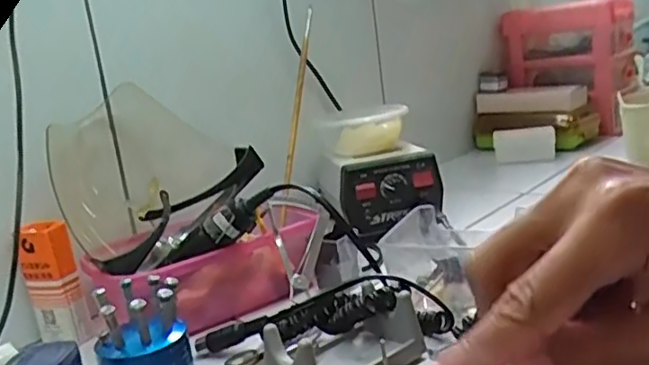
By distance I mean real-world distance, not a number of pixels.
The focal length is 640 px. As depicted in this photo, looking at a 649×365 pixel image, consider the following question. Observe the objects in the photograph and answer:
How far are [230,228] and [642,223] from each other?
331 mm

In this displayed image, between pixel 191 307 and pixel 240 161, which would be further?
pixel 240 161

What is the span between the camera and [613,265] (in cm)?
20.2

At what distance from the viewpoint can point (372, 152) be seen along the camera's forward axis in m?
0.688

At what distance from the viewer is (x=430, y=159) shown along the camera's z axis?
0.638 meters

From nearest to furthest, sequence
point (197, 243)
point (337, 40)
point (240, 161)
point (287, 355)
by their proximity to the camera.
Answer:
1. point (287, 355)
2. point (197, 243)
3. point (240, 161)
4. point (337, 40)

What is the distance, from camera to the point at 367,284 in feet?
1.449

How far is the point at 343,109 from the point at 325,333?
0.374 metres

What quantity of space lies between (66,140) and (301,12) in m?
0.291

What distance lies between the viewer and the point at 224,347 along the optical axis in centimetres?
45.2

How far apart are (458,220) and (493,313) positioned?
669mm

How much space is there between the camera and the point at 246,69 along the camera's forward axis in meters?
0.724

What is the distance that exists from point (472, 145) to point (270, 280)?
0.609 metres

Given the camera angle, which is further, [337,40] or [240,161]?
[337,40]

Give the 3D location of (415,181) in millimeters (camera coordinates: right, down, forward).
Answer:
(92, -1, 643)

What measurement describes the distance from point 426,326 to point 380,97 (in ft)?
1.649

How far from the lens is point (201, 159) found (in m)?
0.580

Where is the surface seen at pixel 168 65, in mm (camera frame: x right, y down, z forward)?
(-189, -142, 774)

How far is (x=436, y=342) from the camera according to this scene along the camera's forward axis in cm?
43.6

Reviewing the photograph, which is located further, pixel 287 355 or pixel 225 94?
pixel 225 94

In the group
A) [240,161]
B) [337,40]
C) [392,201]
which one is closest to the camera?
[240,161]

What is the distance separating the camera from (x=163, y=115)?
0.573 m

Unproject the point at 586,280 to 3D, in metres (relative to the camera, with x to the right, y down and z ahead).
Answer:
(0.084, 0.031, 0.204)
